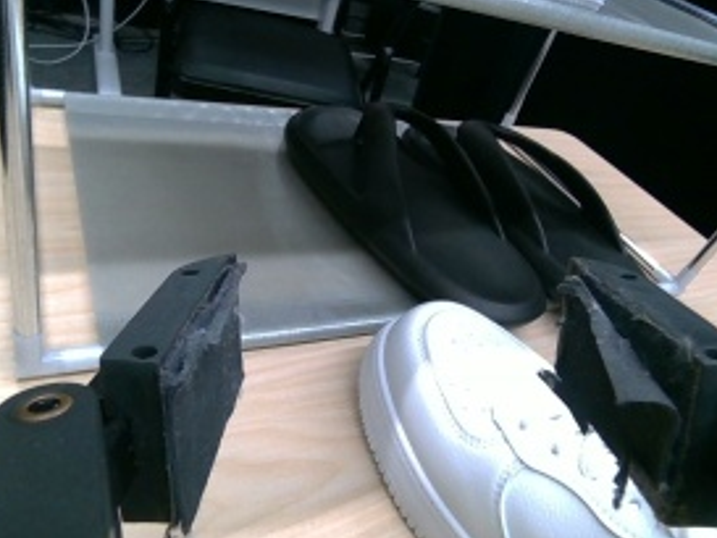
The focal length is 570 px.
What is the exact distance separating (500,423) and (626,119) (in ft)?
4.031

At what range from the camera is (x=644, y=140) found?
1214mm

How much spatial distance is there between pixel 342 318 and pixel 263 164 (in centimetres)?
17.0

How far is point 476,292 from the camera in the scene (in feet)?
1.105

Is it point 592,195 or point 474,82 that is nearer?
point 592,195

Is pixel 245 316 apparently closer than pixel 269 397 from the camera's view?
No

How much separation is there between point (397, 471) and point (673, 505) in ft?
0.586

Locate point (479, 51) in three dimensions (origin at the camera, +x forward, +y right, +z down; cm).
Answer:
(165.7, 35.1, -63.5)

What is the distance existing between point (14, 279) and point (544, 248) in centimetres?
31.7

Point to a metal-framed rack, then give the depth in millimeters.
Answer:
(17, 177), 186 millimeters

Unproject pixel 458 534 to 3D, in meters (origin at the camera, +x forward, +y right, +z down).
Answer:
(0.217, 0.038, 0.102)

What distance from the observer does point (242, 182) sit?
410mm

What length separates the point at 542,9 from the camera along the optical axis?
229 mm

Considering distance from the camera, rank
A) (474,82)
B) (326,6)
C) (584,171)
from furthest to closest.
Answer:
(326,6) > (474,82) > (584,171)

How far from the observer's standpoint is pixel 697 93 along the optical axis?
3.654ft

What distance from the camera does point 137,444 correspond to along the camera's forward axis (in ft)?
0.229

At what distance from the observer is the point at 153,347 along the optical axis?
71 mm

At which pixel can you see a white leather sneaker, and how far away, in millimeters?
(500, 463), 210 millimeters

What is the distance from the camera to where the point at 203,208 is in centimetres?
37.3
